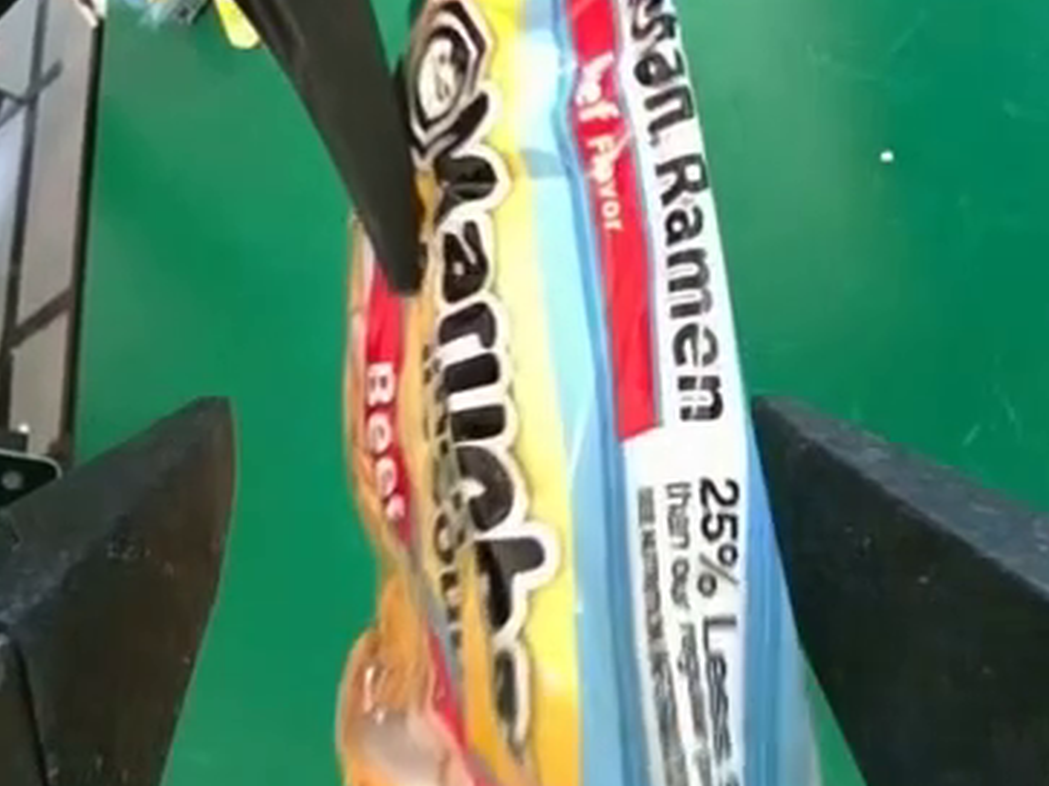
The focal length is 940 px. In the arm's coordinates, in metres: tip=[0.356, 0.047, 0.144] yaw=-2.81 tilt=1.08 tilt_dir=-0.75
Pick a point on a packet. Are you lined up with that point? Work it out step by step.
Packet: at (559, 267)
Going straight down, the gripper lands at: (511, 449)
Error right in the picture ≈ 0.016 m
Error up in the picture ≈ 0.012 m
Picture right, in the arm's axes = (cos(yaw), sin(yaw)) = (cos(-2.81), sin(-2.81)) = (-0.946, -0.326)
Picture up, in the arm's axes = (-sin(yaw), cos(yaw)) = (0.326, -0.946)
Move = error right · picture right + error up · picture up = 0.016 · (-0.946, -0.326) + 0.012 · (0.326, -0.946) = (-0.011, -0.017) m
Target = tip + move = (0.356, 0.047) + (-0.011, -0.017) = (0.345, 0.030) m
Distance to move = √((-0.011)² + (-0.017)²) = 0.02025 m
Lined up (within 0.02 m)? 0.02025 ≥ 0.02, so no
